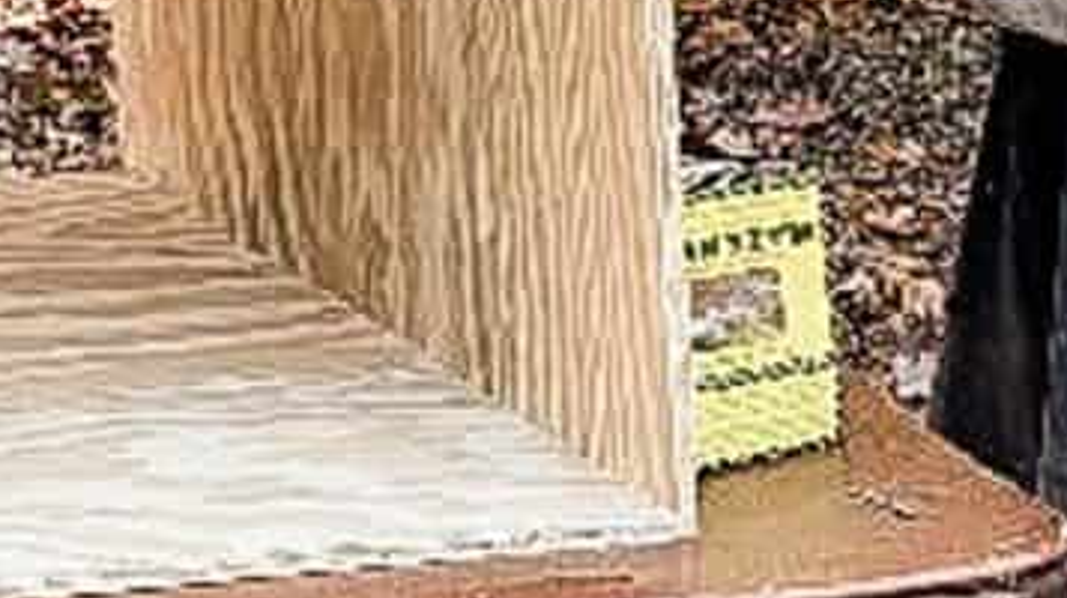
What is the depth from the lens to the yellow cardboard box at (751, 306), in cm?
181.2
